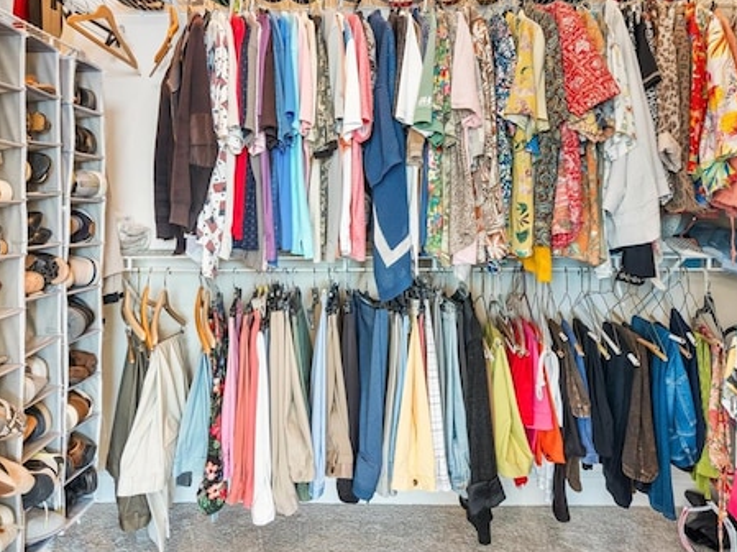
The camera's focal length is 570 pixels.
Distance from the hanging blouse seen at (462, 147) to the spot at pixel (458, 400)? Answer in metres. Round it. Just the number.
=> 0.8
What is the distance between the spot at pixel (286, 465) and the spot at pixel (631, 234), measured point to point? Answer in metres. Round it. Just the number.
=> 1.3
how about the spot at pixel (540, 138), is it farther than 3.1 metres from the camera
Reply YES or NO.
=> NO
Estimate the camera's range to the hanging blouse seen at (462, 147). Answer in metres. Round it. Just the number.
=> 1.8
